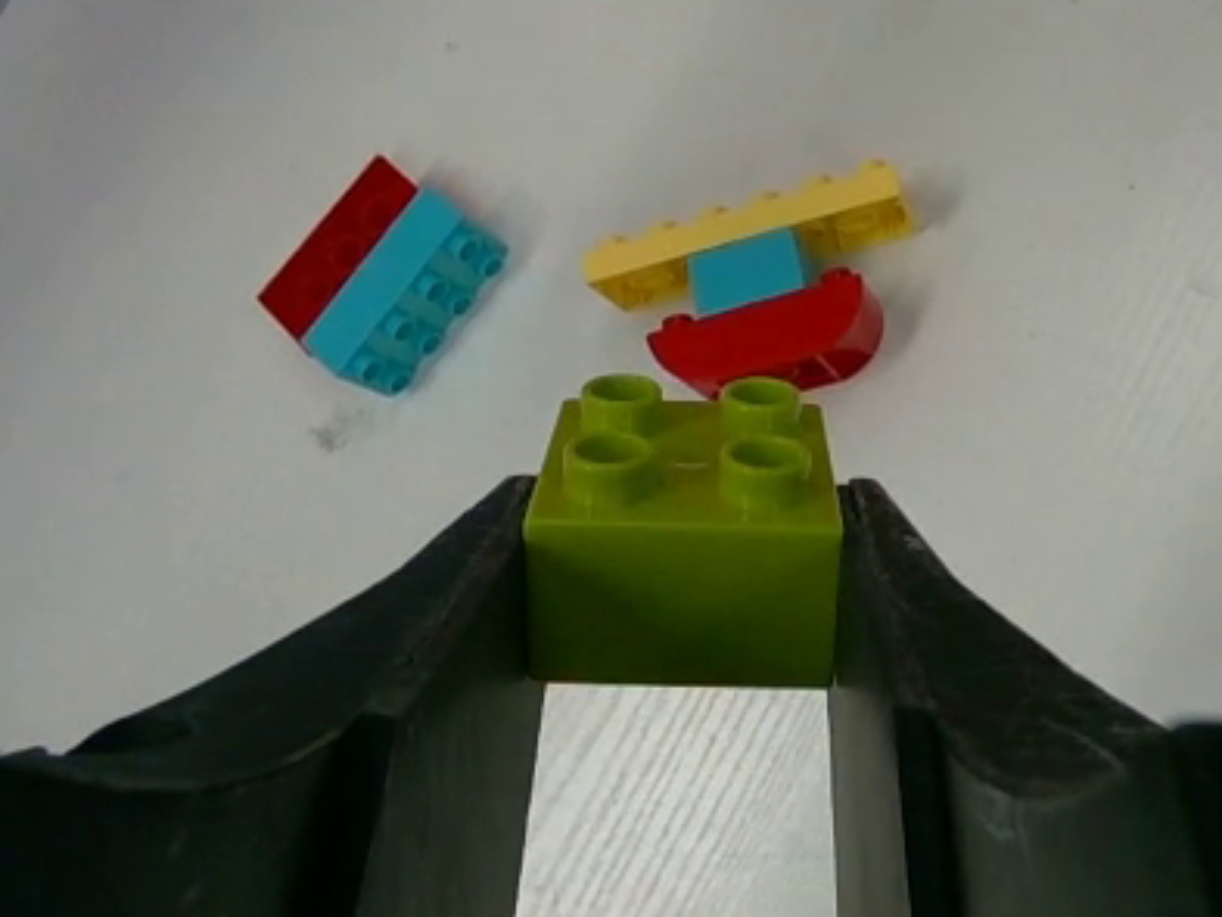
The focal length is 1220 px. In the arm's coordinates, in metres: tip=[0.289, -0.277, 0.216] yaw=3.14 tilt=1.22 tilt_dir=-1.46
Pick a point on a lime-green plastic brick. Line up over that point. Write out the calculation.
Lime-green plastic brick: at (682, 554)
Where the gripper would land: (679, 508)
Error right in the picture ≈ 0.009 m
Error up in the picture ≈ -0.010 m
Picture right, in the arm's axes = (cos(yaw), sin(yaw)) = (cos(3.14), sin(3.14)) = (-1.000, 0.002)
Picture up, in the arm's axes = (-sin(yaw), cos(yaw)) = (-0.002, -1.000)
Move = error right · picture right + error up · picture up = 0.009 · (-1.000, 0.002) + (-0.010) · (-0.002, -1.000) = (-0.009, 0.010) m
Goal = tip + move = (0.289, -0.277) + (-0.009, 0.010) = (0.280, -0.267) m
Distance to move = √((-0.009)² + 0.010²) = 0.013 m
Lined up already (within 0.02 m)? 0.013 < 0.02, so yes
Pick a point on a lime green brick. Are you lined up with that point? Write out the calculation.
Lime green brick: at (682, 492)
Where the gripper would land: (679, 508)
Error right in the picture ≈ 0.008 m
Error up in the picture ≈ -0.003 m
Picture right, in the arm's axes = (cos(yaw), sin(yaw)) = (cos(3.14), sin(3.14)) = (-1.000, 0.002)
Picture up, in the arm's axes = (-sin(yaw), cos(yaw)) = (-0.002, -1.000)
Move = error right · picture right + error up · picture up = 0.008 · (-1.000, 0.002) + (-0.003) · (-0.002, -1.000) = (-0.008, 0.003) m
Goal = tip + move = (0.289, -0.277) + (-0.008, 0.003) = (0.281, -0.274) m
Distance to move = √((-0.008)² + 0.003²) = 0.009 m
Lined up (within 0.02 m)? 0.009 < 0.02, so yes
